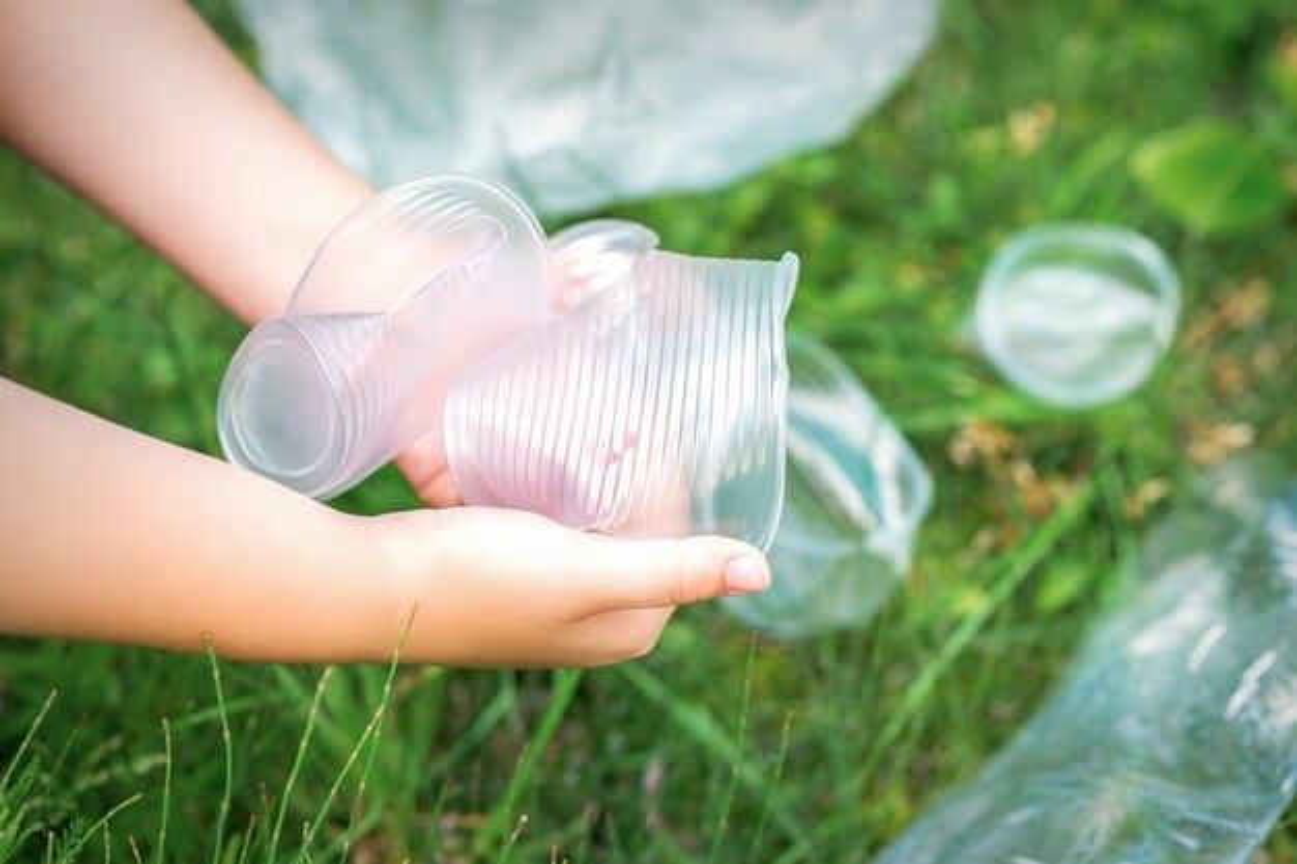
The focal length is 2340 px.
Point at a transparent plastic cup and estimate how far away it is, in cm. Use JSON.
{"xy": [637, 398], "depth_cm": 53.0}
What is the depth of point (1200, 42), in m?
0.942
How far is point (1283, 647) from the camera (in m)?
0.663
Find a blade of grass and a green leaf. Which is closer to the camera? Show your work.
Blade of grass: pixel (978, 620), depth ~ 71.4 cm
Green leaf: pixel (1211, 179), depth ~ 83.7 cm
Compare the depths: 71.4 < 83.7
Closer to the camera: blade of grass
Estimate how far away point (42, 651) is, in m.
0.677
